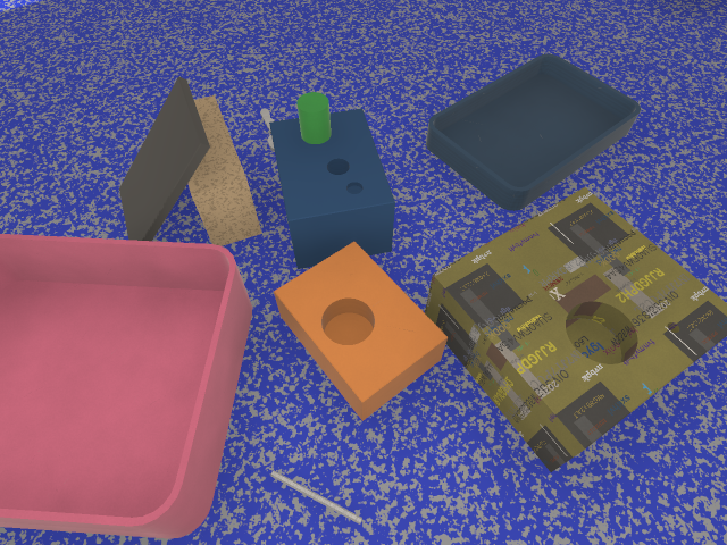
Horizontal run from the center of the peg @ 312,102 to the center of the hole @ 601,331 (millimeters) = 204
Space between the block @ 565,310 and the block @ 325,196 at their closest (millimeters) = 51
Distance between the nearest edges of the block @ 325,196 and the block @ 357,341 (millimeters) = 8
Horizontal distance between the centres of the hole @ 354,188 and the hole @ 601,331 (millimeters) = 154
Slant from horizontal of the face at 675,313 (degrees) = 0
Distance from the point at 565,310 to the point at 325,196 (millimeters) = 145
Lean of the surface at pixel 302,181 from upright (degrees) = 90
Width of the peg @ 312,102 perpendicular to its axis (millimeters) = 19
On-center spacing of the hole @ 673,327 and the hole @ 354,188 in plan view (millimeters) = 183
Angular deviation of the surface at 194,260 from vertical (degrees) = 0
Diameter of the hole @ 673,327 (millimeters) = 6
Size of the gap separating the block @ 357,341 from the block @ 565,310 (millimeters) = 9
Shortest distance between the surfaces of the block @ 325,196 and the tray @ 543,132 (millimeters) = 52
